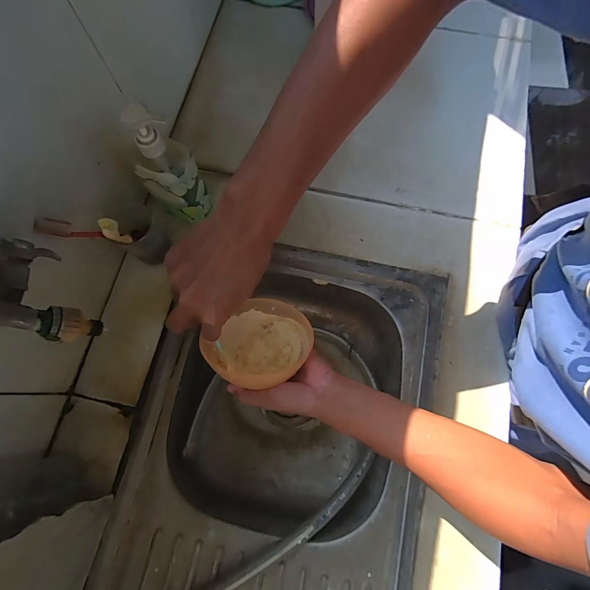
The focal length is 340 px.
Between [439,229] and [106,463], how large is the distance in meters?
0.60

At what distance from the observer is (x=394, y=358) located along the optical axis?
52.1cm

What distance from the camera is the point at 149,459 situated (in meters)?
0.47

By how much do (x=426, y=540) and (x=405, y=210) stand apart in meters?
0.47

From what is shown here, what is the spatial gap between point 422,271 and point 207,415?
0.43 meters

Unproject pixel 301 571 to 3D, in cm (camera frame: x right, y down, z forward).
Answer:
(0.9, 34.7, 42.3)

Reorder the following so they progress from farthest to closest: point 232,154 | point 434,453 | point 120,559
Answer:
1. point 232,154
2. point 120,559
3. point 434,453

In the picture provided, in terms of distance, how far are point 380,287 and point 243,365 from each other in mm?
243

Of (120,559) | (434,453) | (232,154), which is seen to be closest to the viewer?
(434,453)

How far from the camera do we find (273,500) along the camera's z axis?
51.8cm

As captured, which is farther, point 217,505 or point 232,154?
point 232,154

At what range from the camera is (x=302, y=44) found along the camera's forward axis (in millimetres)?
650

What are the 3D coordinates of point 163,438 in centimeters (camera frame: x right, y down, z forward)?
(-18.5, 20.3, 47.9)

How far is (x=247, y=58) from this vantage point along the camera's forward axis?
0.63 meters

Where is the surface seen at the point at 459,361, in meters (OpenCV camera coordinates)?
(0.238, 0.096, 0.490)

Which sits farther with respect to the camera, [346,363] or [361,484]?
[346,363]

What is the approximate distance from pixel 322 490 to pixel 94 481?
0.33 meters

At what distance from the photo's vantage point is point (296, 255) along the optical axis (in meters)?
0.54

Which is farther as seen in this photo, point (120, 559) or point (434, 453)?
point (120, 559)

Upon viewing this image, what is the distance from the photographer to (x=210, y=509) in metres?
0.46

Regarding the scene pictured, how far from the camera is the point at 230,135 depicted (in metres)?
0.60

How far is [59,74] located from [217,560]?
0.62m

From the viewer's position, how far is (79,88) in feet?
1.40
